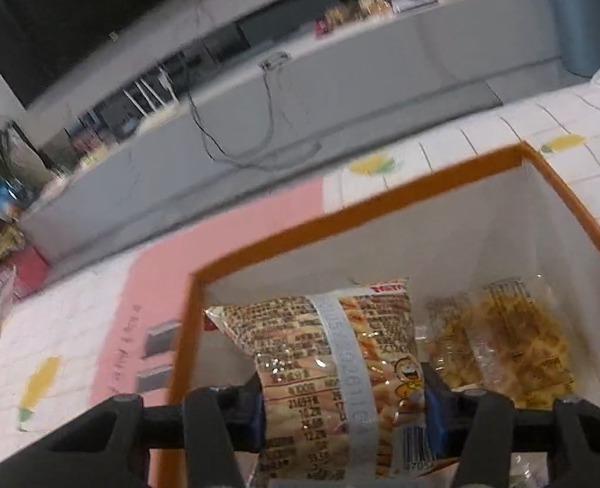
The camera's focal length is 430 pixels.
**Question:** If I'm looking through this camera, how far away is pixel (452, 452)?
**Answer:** 8.5 centimeters.

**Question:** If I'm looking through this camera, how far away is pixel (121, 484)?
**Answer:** 5.6 centimeters.

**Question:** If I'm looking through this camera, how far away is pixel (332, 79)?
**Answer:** 135.0 centimeters.

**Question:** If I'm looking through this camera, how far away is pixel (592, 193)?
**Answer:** 28.5 centimeters.

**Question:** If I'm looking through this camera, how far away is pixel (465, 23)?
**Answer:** 117.4 centimeters.

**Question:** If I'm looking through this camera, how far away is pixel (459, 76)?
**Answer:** 129.8 centimeters.

